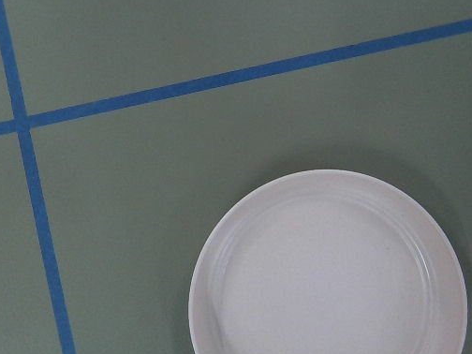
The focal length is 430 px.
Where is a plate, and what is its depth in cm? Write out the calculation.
Position in the image: (326, 276)
Edge pixels: (193, 274), (462, 274)
Apparent size = 462 - 193 = 269 px
Physical size ~ 19.7 cm
Distance = focal length * physical size / apparent size = 430 * 19.7 / 269 = 31.5 cm
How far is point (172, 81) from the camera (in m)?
0.347
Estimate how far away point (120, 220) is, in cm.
34.3
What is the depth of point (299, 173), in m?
0.322
